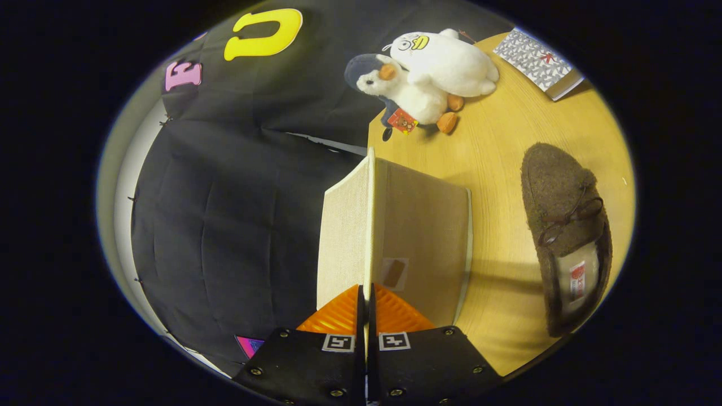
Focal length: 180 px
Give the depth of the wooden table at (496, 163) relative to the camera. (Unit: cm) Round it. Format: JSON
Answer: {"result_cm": 22}
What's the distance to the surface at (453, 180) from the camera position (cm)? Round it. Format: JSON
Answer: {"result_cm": 30}
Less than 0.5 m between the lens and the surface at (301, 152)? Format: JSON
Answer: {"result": false}
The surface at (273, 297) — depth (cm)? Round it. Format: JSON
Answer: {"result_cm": 74}
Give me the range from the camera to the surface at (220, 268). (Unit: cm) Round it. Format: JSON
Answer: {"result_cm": 64}
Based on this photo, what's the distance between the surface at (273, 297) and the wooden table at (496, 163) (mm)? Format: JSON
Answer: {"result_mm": 1020}
